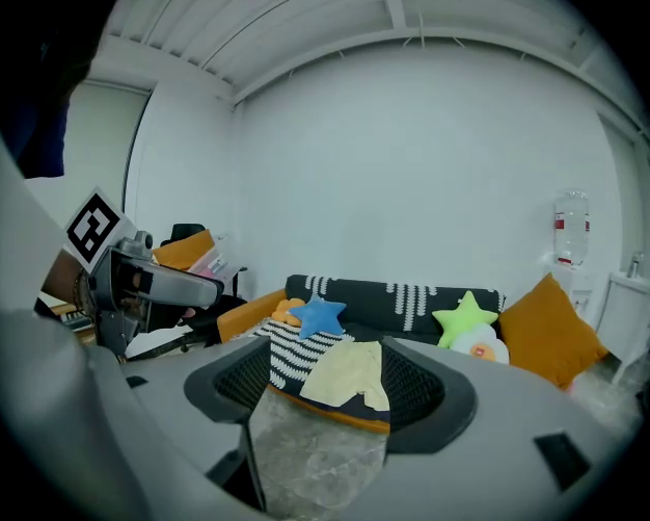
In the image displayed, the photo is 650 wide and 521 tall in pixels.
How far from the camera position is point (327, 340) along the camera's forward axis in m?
0.813

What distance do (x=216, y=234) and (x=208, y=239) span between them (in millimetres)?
306

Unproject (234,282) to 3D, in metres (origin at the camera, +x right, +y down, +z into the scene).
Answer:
(-0.839, 0.201, 1.324)

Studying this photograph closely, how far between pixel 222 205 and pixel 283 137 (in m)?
0.946

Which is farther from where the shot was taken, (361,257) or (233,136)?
(233,136)

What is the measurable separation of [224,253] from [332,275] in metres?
0.855

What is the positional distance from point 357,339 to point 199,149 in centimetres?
217.7

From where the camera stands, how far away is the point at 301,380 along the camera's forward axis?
22.06 inches

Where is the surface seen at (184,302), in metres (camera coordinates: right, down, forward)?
(-0.137, 0.040, 0.119)

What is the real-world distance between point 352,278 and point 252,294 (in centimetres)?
115.4

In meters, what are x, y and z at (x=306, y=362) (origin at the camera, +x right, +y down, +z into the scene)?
(-0.085, 0.476, 0.655)

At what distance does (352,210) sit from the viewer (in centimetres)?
103.4

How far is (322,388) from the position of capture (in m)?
0.512

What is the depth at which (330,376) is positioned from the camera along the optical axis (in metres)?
0.562

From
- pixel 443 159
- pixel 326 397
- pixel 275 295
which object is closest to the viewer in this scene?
pixel 326 397

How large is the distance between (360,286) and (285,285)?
708 millimetres

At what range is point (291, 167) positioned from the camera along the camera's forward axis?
3.947 ft

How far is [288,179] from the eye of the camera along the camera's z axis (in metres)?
1.230

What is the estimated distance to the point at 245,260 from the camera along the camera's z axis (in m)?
1.608

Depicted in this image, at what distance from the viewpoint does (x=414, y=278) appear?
909 millimetres

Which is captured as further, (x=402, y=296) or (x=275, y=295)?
(x=275, y=295)

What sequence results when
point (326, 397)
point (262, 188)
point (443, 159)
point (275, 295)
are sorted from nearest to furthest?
point (326, 397), point (443, 159), point (275, 295), point (262, 188)
